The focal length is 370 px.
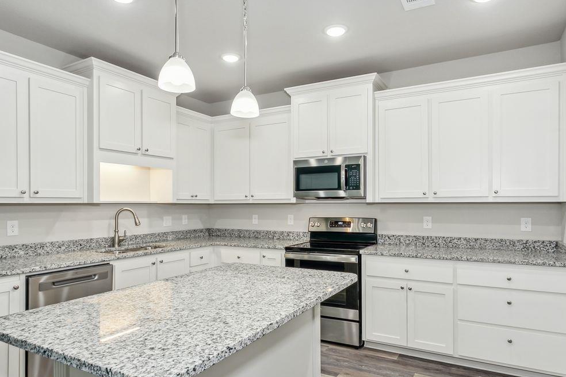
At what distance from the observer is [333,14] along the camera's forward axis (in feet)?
8.76

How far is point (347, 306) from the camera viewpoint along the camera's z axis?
132 inches

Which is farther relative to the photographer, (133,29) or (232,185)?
(232,185)

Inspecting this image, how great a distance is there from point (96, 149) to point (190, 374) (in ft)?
8.80

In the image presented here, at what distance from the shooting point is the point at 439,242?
138 inches

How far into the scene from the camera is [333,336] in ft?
11.2

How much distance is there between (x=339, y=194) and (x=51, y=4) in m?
2.70

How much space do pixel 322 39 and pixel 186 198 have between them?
87.6 inches

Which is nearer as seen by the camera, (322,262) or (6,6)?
(6,6)

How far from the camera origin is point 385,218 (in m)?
3.81

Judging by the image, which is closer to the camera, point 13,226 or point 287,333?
point 287,333

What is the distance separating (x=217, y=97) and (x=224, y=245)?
1.97 metres

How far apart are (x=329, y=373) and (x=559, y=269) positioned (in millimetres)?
1821

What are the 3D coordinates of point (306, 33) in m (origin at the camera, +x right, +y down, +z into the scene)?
(0.19, -1.23, 2.98)

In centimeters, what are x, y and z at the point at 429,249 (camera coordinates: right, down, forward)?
(133, 56, 335)

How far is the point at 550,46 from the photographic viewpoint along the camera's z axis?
316cm

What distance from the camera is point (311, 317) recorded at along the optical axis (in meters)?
2.07

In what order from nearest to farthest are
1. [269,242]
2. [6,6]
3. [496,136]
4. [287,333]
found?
[287,333] → [6,6] → [496,136] → [269,242]

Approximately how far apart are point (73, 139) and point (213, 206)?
2.24 meters

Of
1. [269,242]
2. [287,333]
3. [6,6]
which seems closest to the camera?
[287,333]

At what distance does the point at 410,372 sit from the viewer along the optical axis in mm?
2856

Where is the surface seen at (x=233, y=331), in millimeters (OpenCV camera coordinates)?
(-161, 464, 1197)

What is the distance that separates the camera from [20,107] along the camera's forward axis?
2.69 m
